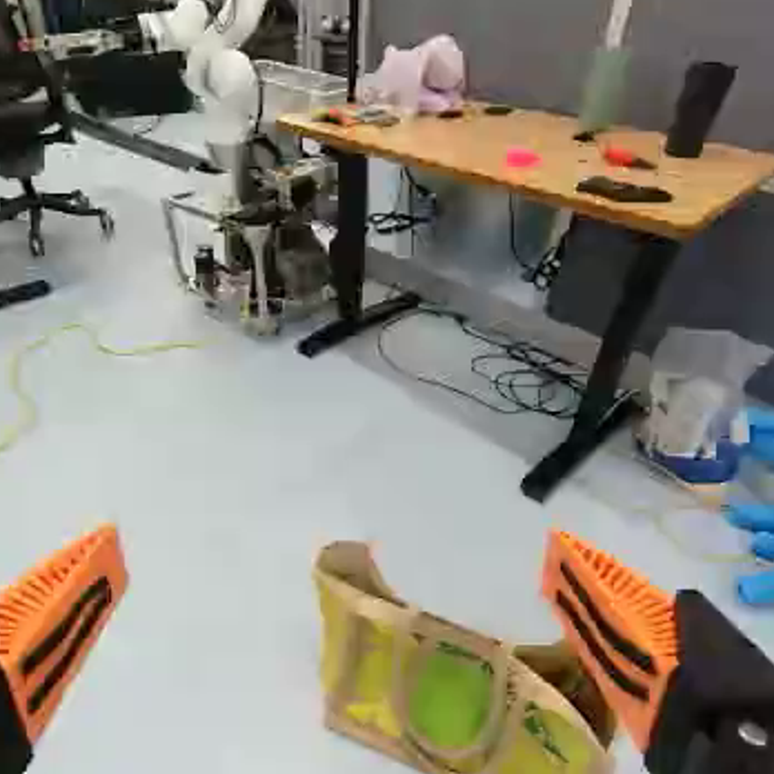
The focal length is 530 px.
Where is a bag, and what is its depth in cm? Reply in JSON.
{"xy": [379, 683], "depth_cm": 86.3}
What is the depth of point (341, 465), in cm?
141.1
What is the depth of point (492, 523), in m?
1.26
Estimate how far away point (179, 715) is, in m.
0.94
